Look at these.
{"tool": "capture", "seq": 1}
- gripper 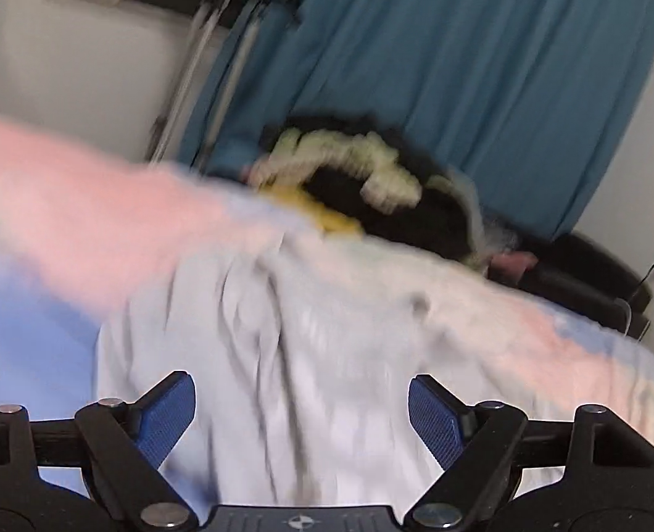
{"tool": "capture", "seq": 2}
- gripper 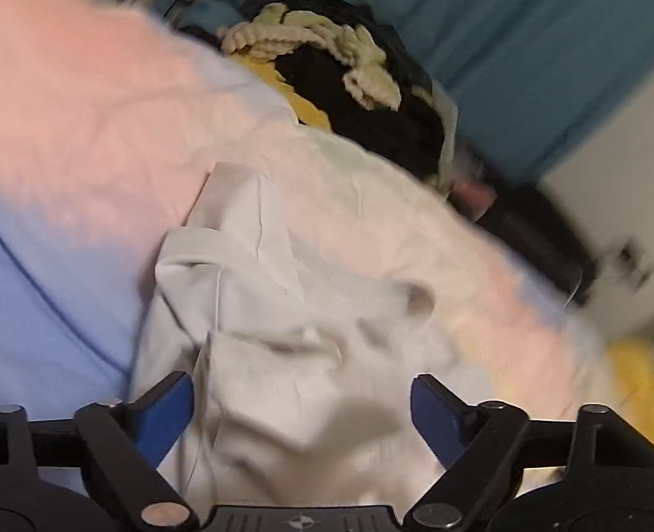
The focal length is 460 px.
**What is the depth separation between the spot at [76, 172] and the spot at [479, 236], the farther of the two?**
0.51 m

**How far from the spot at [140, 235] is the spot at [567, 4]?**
1.81 m

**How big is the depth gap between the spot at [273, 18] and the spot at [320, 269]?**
0.81 m

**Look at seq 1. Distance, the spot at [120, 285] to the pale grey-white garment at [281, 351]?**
0.14 m

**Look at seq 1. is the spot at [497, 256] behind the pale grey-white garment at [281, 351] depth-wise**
yes

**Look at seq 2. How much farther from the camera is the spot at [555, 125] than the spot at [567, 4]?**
0.41 m

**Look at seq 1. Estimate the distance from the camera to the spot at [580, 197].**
1.88 m

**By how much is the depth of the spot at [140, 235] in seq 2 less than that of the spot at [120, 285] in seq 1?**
0.10 m

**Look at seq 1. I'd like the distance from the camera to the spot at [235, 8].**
1.16 m

